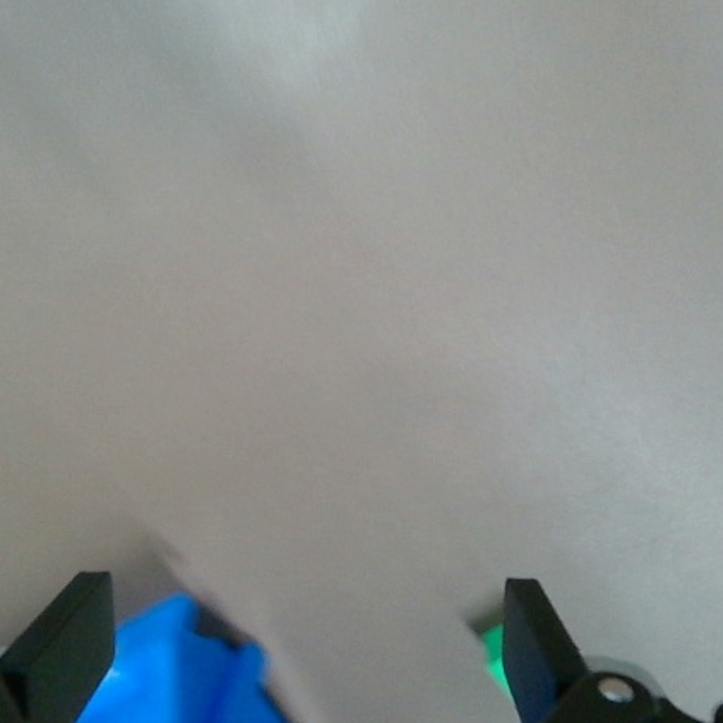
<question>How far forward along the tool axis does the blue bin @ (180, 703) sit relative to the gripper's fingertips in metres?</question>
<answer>I'd say 0.184 metres.</answer>
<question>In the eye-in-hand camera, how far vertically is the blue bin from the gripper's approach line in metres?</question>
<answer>About 0.138 metres down.</answer>
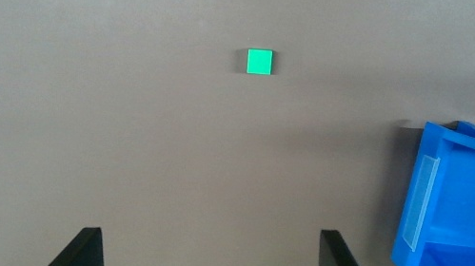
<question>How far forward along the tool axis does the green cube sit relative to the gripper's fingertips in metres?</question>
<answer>I'd say 0.401 metres.</answer>
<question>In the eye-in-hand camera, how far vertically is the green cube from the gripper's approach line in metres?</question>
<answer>About 0.111 metres up.</answer>
